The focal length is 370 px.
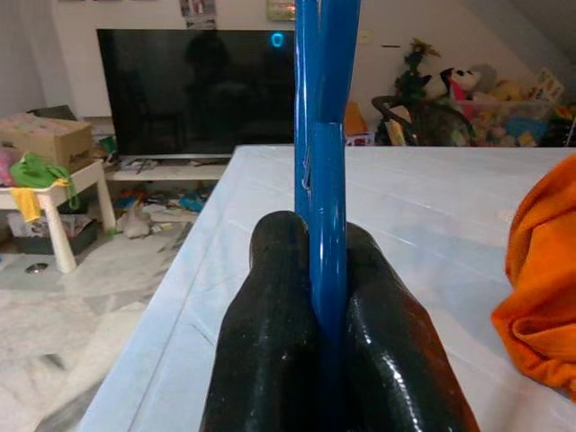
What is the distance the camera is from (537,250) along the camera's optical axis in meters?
0.22

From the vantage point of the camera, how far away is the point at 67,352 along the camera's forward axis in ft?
3.88

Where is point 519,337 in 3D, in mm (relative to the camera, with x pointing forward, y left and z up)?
(216, -135, -73)

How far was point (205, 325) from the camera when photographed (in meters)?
0.25

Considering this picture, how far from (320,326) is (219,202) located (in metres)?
0.43

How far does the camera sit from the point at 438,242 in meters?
0.38

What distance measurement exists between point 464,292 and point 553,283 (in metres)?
0.10

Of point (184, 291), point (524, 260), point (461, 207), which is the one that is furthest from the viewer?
point (461, 207)

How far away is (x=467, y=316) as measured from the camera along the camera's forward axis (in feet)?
0.87

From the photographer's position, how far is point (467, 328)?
0.25 metres

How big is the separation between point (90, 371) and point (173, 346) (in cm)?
109.6

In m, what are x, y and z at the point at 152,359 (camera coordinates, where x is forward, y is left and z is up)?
(0.225, 0.085, -0.089)

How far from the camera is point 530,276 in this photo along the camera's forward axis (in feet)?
0.70

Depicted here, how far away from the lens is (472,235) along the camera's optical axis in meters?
0.39

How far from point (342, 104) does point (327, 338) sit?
0.143ft

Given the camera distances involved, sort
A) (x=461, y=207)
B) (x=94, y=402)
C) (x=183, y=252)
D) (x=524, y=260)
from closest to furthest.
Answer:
1. (x=94, y=402)
2. (x=524, y=260)
3. (x=183, y=252)
4. (x=461, y=207)

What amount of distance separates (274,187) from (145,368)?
1.155 feet

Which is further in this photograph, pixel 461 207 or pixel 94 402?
pixel 461 207

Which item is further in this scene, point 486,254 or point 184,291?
point 486,254

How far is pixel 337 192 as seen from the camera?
69 millimetres

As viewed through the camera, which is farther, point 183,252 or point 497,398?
point 183,252

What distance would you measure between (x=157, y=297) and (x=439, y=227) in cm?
30.2

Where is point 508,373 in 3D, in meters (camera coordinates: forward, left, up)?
(0.216, -0.129, -0.095)
